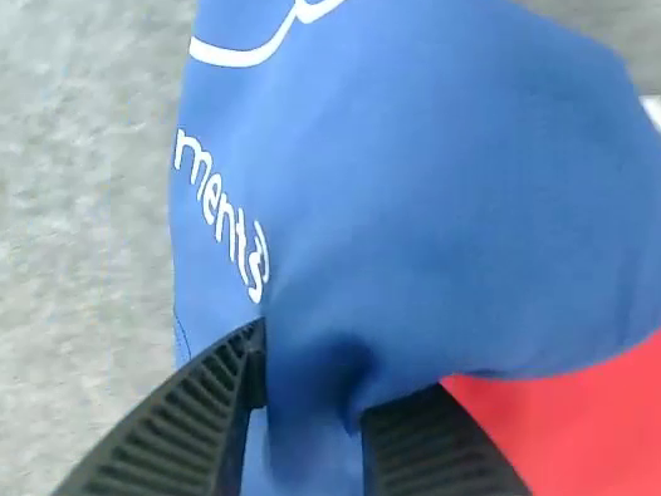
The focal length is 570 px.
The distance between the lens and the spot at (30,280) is 26.8 centimetres.
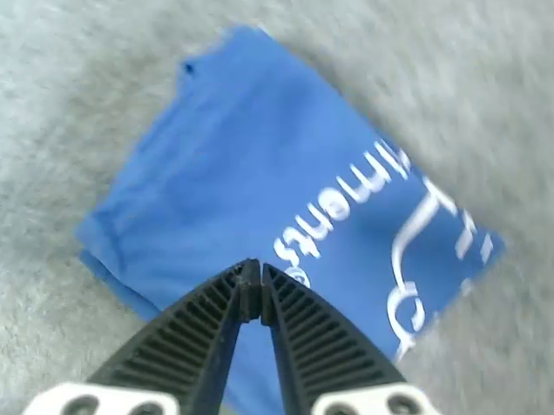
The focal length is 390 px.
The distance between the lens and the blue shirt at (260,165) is 20.1 centimetres.
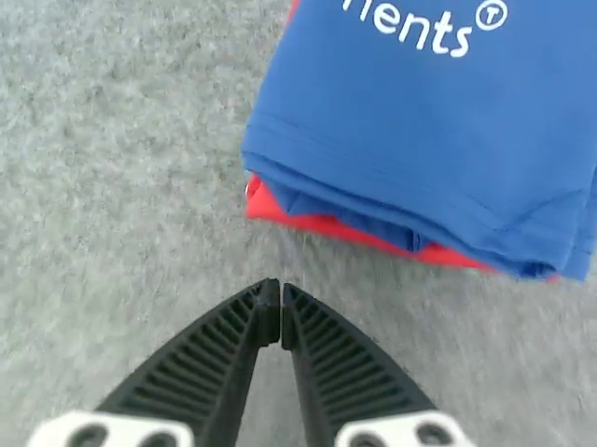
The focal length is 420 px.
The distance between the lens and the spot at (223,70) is 25.6 centimetres.
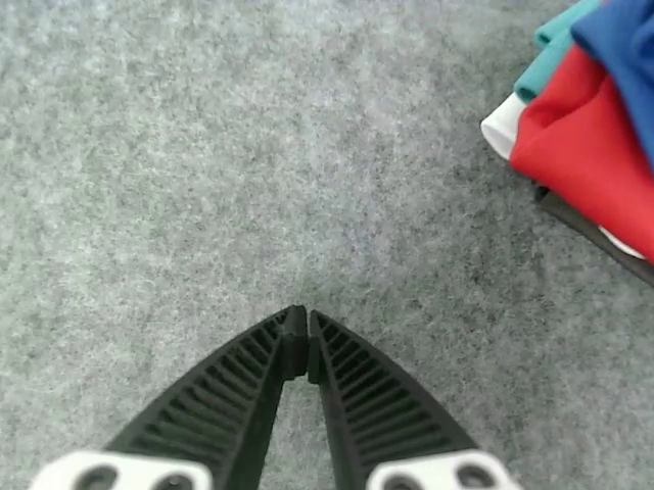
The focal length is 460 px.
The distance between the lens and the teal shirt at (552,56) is 11.5 centimetres.
